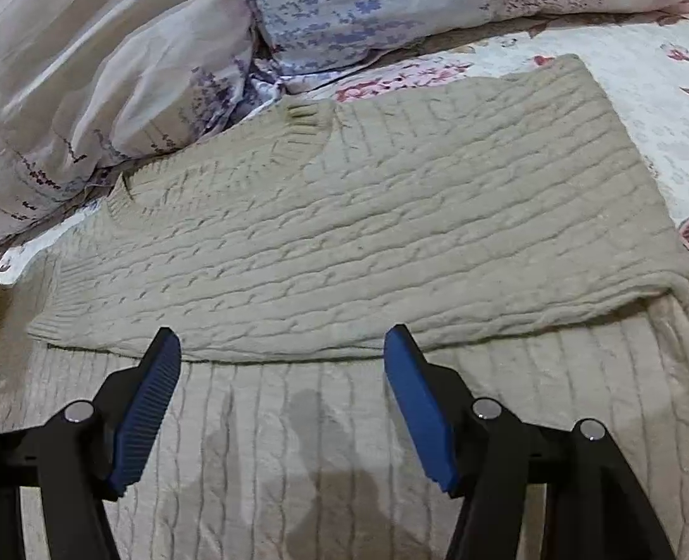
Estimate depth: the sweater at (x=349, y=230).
From where the picture was taken, the sweater at (x=349, y=230) is about 18.9 cm away.
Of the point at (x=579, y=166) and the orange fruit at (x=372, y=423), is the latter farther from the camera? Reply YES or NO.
No orange fruit in view, so I can't say.
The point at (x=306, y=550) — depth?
The estimated depth of the point at (x=306, y=550) from the camera is 12.0 cm.
